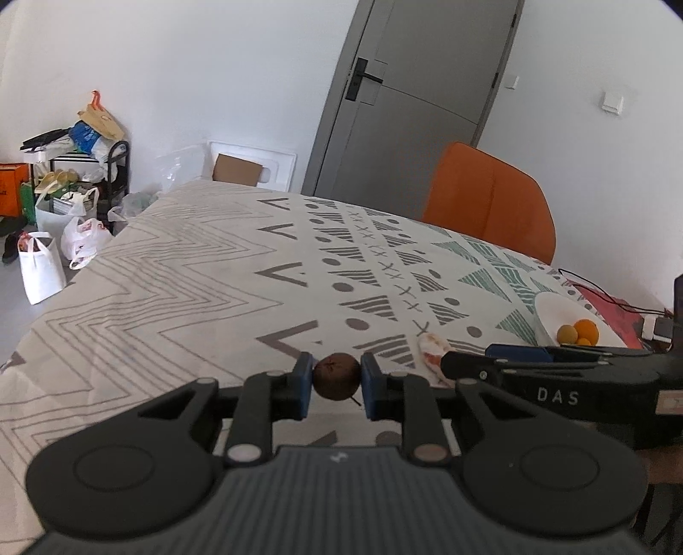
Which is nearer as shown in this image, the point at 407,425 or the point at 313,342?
the point at 407,425

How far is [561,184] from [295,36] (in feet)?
4.527

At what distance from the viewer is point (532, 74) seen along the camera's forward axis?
1.110 m

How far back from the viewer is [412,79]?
4.459 ft

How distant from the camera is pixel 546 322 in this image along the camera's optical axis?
303 mm

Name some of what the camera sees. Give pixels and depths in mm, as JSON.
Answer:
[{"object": "zigzag-patterned tablecloth", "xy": [179, 273], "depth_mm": 232}, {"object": "small round dark-brown fruit", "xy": [337, 376], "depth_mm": 128}]

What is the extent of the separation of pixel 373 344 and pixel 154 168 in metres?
1.642

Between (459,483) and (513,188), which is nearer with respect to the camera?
(459,483)

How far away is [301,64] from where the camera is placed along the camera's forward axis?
4.164 feet

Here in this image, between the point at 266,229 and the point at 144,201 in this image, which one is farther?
the point at 144,201

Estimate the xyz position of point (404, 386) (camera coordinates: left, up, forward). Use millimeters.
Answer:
(-21, -32, 96)

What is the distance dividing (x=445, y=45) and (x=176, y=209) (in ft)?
5.505

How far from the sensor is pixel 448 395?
92 millimetres

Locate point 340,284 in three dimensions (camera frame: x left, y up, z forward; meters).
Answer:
(-0.002, 0.000, 0.281)

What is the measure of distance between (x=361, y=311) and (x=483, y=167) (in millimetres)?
709

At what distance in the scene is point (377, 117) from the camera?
146.6 centimetres

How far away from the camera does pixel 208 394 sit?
0.084m

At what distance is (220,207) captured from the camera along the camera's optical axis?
353 millimetres
